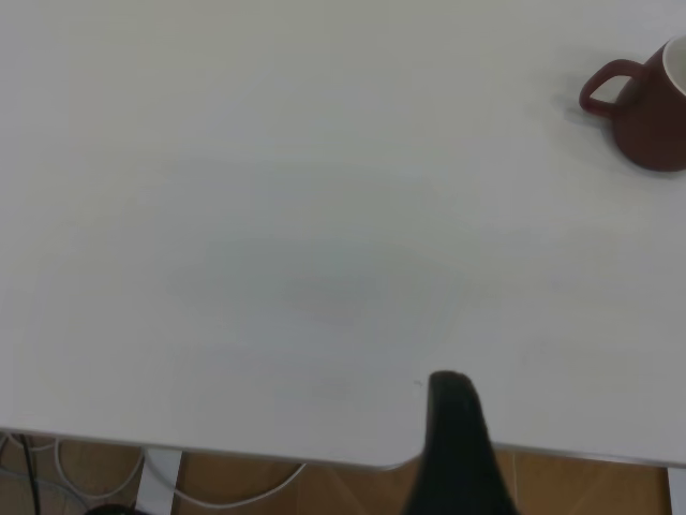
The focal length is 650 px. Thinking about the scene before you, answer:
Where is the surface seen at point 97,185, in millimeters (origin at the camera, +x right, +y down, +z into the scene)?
(-173, -55, 453)

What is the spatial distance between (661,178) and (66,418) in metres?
0.44

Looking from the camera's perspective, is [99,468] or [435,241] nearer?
[435,241]

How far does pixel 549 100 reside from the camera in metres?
0.51

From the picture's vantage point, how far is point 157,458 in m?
1.03

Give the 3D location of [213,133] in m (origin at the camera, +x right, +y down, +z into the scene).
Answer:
(-0.099, -0.096, 0.479)

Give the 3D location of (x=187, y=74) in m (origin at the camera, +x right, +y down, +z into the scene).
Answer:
(-0.122, -0.143, 0.496)

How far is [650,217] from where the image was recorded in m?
0.48

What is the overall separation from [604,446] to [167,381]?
0.28 meters

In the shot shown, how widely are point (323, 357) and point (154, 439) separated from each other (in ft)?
0.37

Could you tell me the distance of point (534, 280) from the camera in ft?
1.49

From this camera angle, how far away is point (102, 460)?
1.06 m

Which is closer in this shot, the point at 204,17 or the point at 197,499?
the point at 204,17

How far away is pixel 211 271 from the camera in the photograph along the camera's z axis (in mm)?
439

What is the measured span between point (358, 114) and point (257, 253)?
0.441ft

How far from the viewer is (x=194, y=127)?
479 millimetres

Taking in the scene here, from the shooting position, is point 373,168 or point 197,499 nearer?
point 373,168

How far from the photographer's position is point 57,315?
1.366ft

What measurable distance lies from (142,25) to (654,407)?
0.46 m

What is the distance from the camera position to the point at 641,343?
44.5 centimetres

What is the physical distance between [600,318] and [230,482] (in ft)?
2.41
